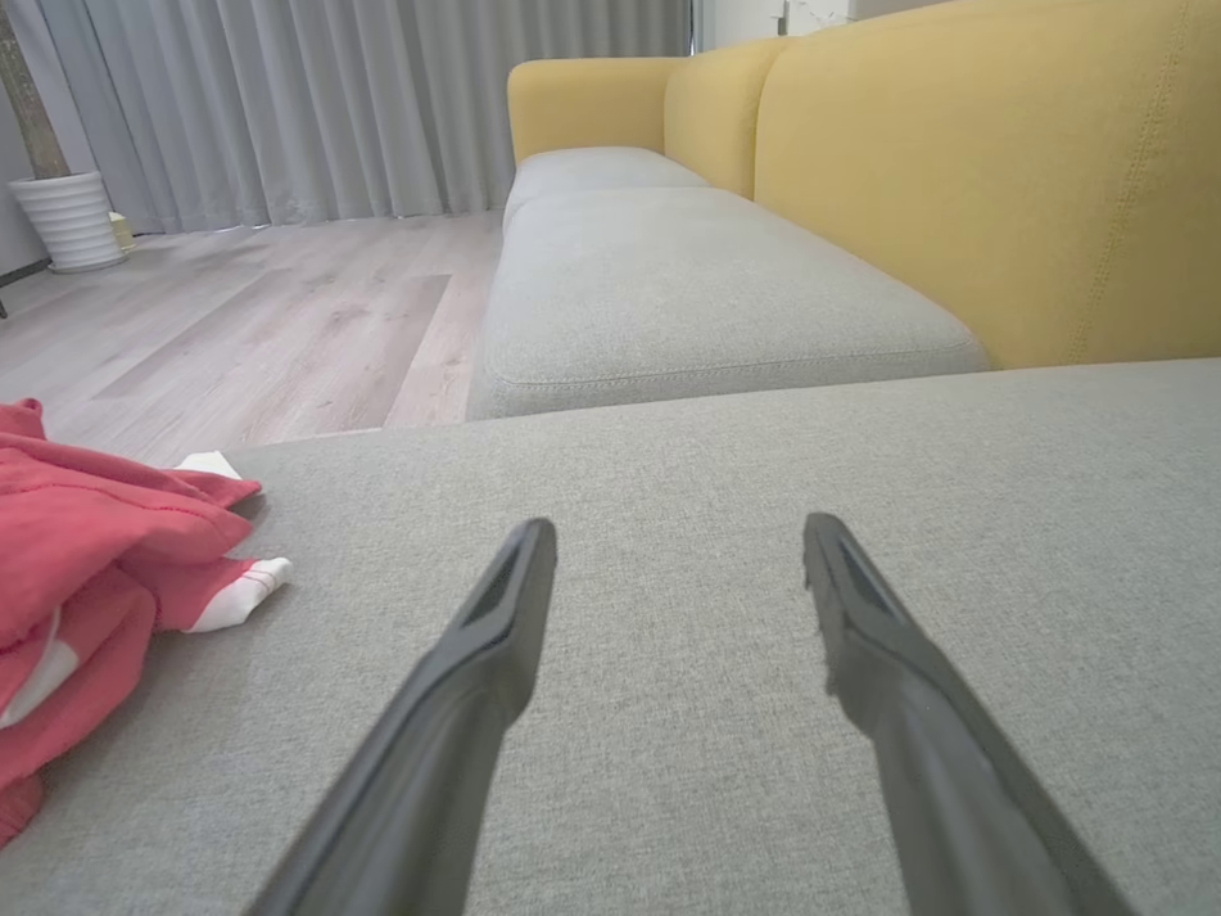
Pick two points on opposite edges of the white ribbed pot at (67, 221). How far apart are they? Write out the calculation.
Actual span: about 27.6 cm
Edges: (38, 231), (108, 209)
Apparent span = sqrt((108 - 38)^2 + (231 - 209)^2) = 73 px
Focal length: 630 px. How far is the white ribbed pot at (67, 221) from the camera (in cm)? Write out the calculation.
Depth = focal length * actual span / apparent span = 630 * 27.6 / 73 = 238.2 cm
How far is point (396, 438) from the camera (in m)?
0.435
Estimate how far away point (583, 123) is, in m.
2.544
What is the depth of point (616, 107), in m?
2.524
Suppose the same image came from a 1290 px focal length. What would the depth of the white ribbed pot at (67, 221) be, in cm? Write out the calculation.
Depth = focal length * actual span / apparent span = 1290 * 27.6 / 73 = 487.7 cm
